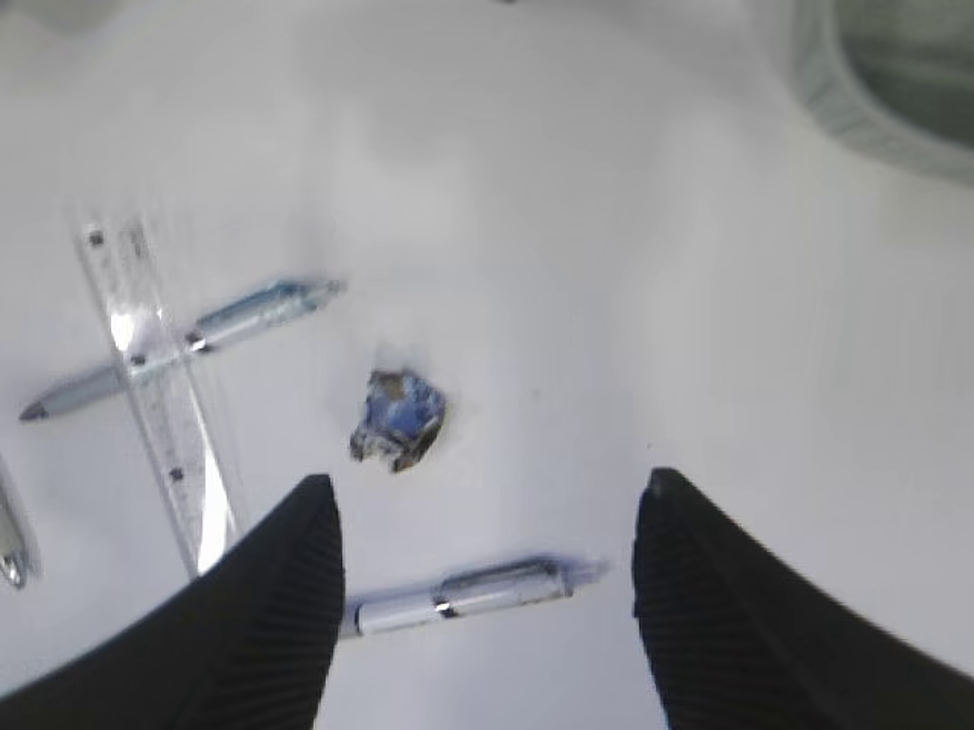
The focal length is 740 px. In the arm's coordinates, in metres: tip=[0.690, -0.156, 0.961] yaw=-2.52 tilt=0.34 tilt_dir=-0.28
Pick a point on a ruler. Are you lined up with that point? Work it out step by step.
Ruler: pixel (113, 247)
Spot straight below the gripper: (566, 335)
Error right in the picture ≈ -0.185 m
Error up in the picture ≈ 0.030 m
Picture right, in the arm's axes = (cos(yaw), sin(yaw)) = (cos(-2.52), sin(-2.52)) = (-0.813, -0.582)
Picture up, in the arm's axes = (-sin(yaw), cos(yaw)) = (0.582, -0.813)
Move = error right × picture right + error up × picture up = -0.185 × (-0.813, -0.582) + 0.030 × (0.582, -0.813) = (0.168, 0.083) m
New position = tip + move = (0.690, -0.156) + (0.168, 0.083) = (0.858, -0.073) m
Distance to move = √(0.168² + 0.083²) = 0.187 m
Lined up (within 0.02 m)? 0.187 ≥ 0.02, so no
